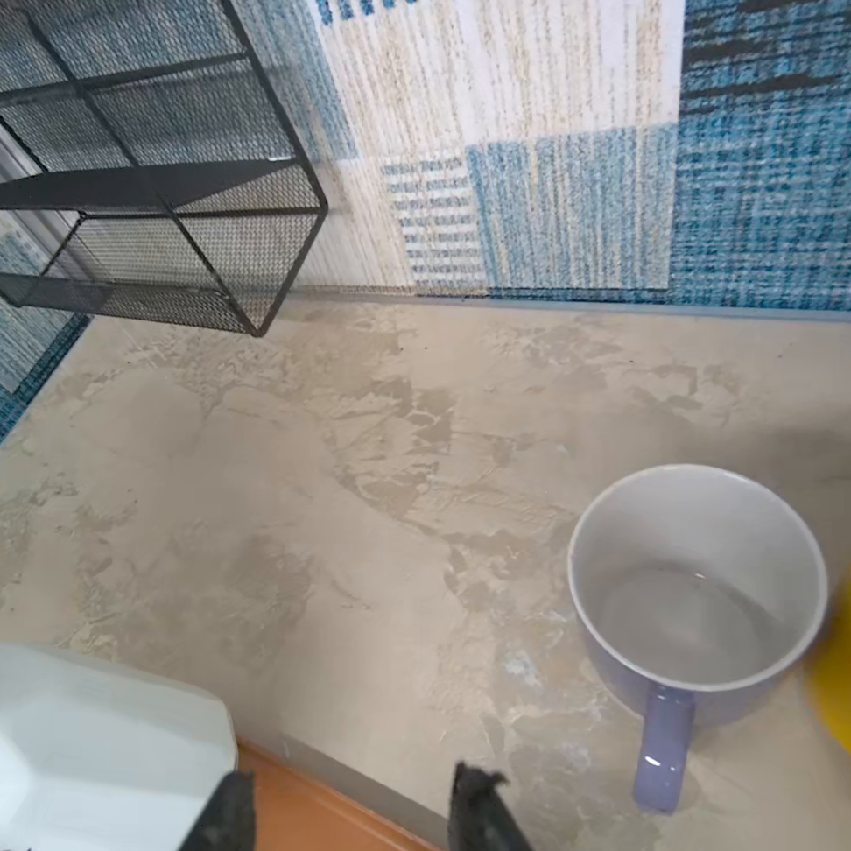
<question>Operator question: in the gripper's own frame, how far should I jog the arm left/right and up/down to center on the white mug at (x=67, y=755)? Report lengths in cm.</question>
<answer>Move 9.6 cm left and 8.5 cm down.</answer>
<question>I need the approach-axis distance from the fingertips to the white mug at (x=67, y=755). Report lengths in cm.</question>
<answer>Something like 8.0 cm.</answer>
